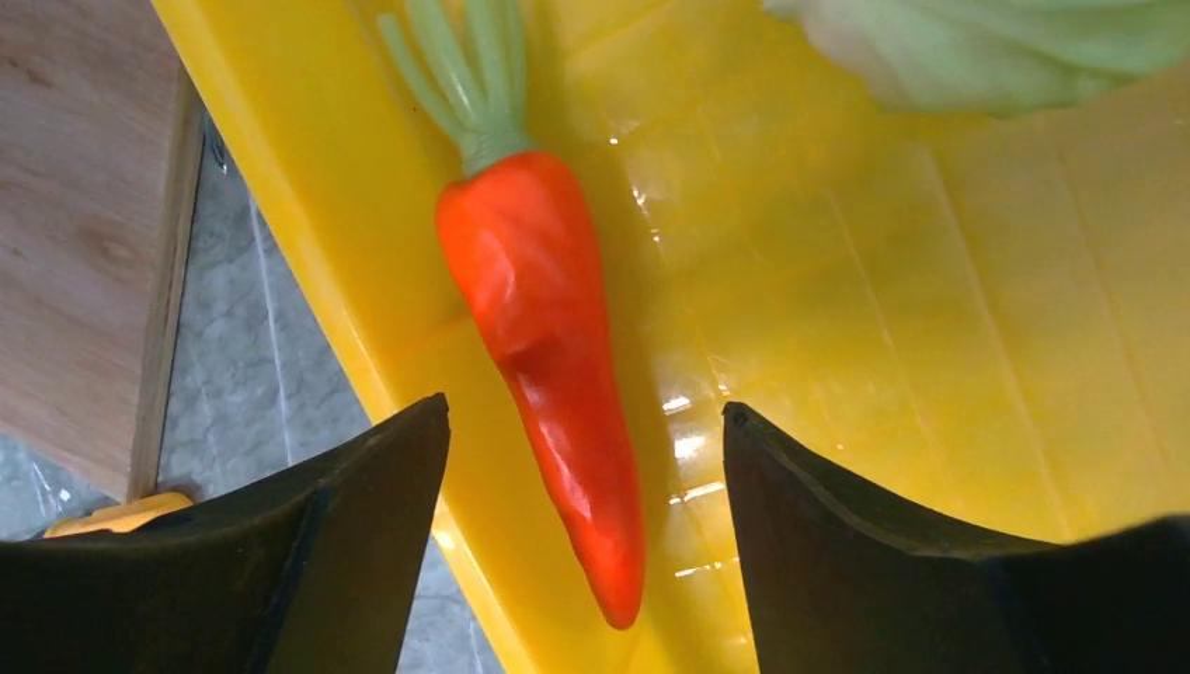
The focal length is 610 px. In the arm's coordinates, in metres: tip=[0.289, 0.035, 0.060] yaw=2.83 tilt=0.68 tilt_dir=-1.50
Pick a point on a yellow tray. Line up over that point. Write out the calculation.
Yellow tray: pixel (870, 323)
Going straight down, the gripper lands at: (601, 391)
Gap right in the picture ≈ 0.070 m
Gap up in the picture ≈ 0.015 m
Picture right, in the arm's axes = (cos(yaw), sin(yaw)) = (cos(2.83), sin(2.83)) = (-0.952, 0.307)
Picture up, in the arm's axes = (-sin(yaw), cos(yaw)) = (-0.307, -0.952)
Move = gap right * picture right + gap up * picture up = 0.070 * (-0.952, 0.307) + 0.015 * (-0.307, -0.952) = (-0.071, 0.007) m
Goal = tip + move = (0.289, 0.035) + (-0.071, 0.007) = (0.218, 0.042) m
Distance to move = sqrt((-0.071)^2 + 0.007^2) = 0.071 m
Already lined up (within 0.02 m)? 0.071 >= 0.02, so no
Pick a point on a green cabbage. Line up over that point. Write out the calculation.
Green cabbage: pixel (983, 49)
Going straight down, the gripper lands at: (601, 391)
Gap right in the picture ≈ 0.074 m
Gap up in the picture ≈ 0.075 m
Picture right, in the arm's axes = (cos(yaw), sin(yaw)) = (cos(2.83), sin(2.83)) = (-0.952, 0.307)
Picture up, in the arm's axes = (-sin(yaw), cos(yaw)) = (-0.307, -0.952)
Move = gap right * picture right + gap up * picture up = 0.074 * (-0.952, 0.307) + 0.075 * (-0.307, -0.952) = (-0.093, -0.049) m
Goal = tip + move = (0.289, 0.035) + (-0.093, -0.049) = (0.196, -0.014) m
Distance to move = sqrt((-0.093)^2 + (-0.049)^2) = 0.105 m
Already lined up (within 0.02 m)? 0.105 >= 0.02, so no
